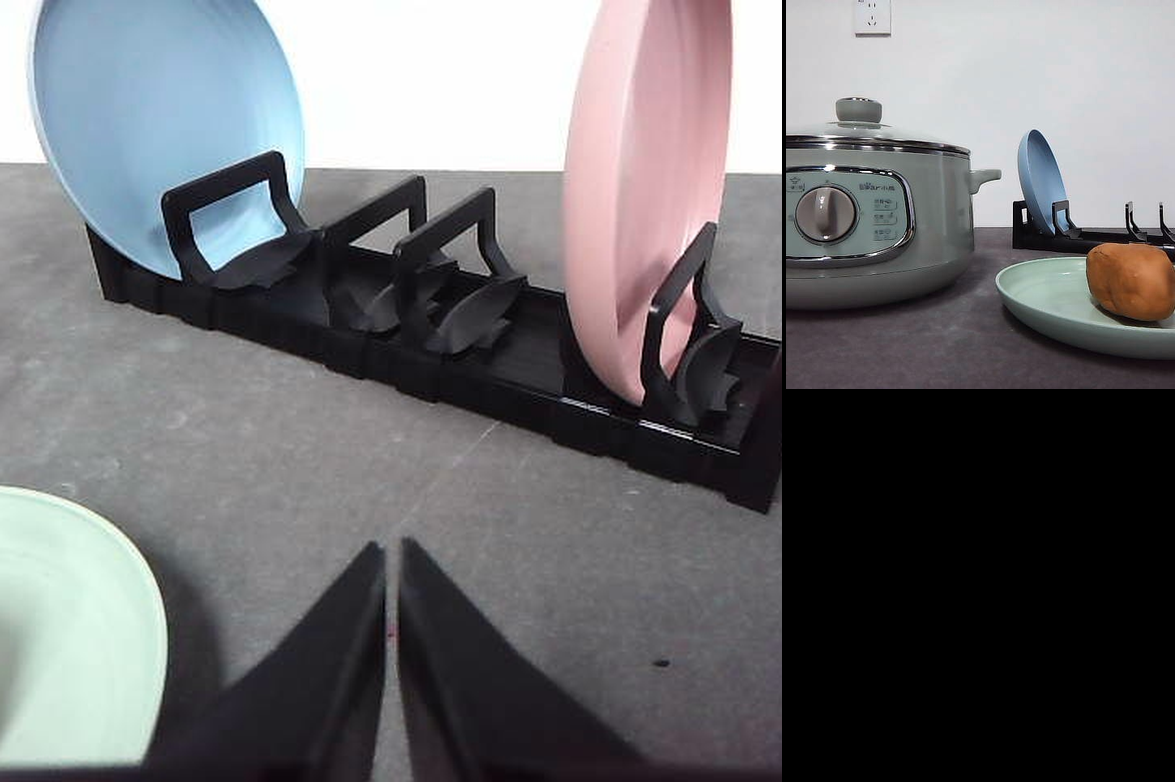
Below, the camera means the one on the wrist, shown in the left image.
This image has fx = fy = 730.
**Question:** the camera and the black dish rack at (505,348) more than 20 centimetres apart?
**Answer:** Yes

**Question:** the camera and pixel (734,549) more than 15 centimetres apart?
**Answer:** Yes

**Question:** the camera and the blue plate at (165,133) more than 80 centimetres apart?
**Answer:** No

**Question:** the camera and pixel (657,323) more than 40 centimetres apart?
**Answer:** No

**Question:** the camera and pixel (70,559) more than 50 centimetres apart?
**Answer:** No

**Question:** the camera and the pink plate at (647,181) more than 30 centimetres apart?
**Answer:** Yes

